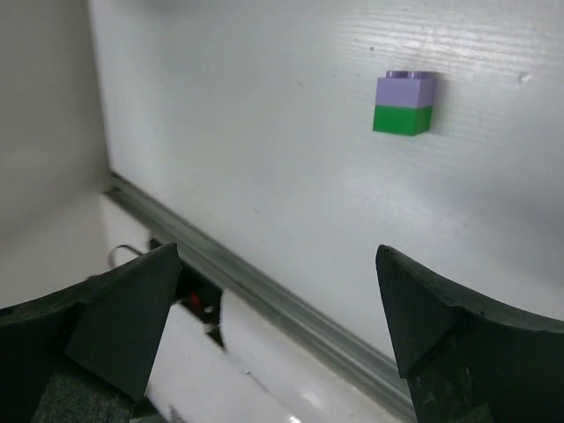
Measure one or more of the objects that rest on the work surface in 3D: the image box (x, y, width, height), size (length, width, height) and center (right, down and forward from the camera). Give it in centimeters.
- purple green toy block: [373, 70, 64, 66]; [4.1, 3.3, 3.1]; [9.1, -8.0, 24.8] cm

